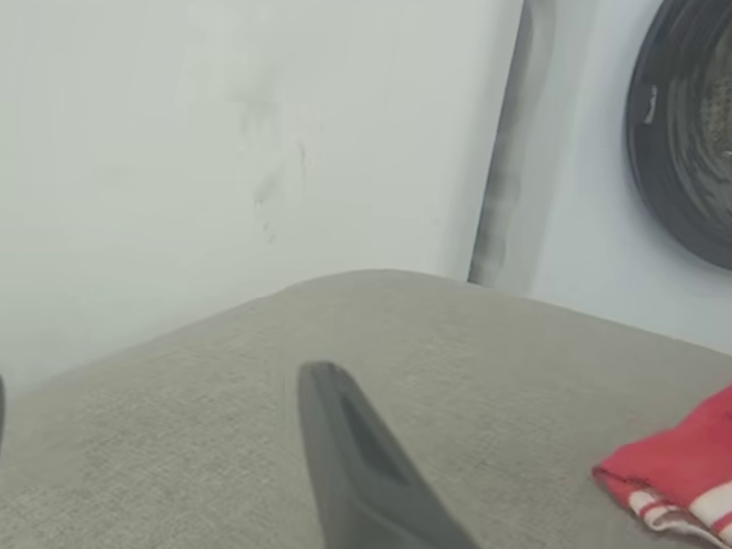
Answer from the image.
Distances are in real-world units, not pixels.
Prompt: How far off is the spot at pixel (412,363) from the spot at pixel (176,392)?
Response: 13.6 centimeters

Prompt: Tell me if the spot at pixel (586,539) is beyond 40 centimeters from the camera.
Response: Nope

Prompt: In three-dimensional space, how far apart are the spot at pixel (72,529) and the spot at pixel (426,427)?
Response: 17.3 centimeters

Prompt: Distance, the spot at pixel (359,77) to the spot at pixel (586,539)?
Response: 61.9 centimeters

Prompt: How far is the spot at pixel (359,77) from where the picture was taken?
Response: 82.8 centimeters

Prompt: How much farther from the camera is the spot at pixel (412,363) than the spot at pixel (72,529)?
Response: 18.1 centimeters

